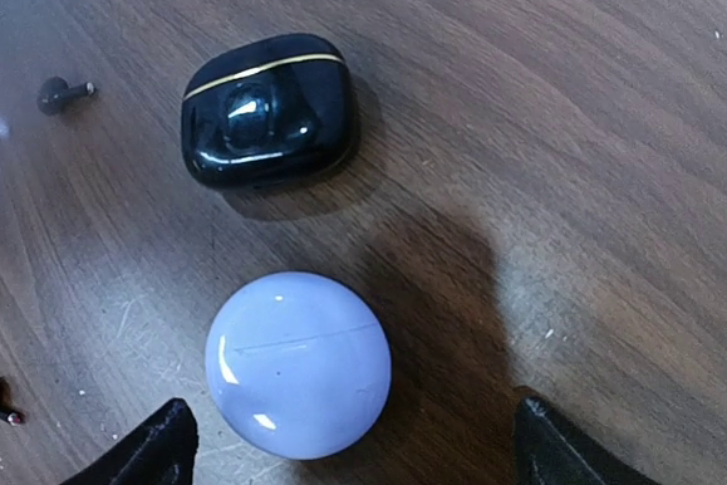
(1) quick one: does the pale lavender rounded plastic case at pixel (298, 361) move right or left to get to the black earbud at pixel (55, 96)?
Solution: left
(2) Approaching the pale lavender rounded plastic case at pixel (298, 361): gripper down or up in the image?
Solution: up
(3) vertically in the picture, does the black earbud go down or up to reach the pale lavender rounded plastic case at pixel (298, 361)?
Solution: down
(4) If the pale lavender rounded plastic case at pixel (298, 361) were pushed to the black earbud, would it move closer to the viewer or farther from the viewer?
Solution: farther
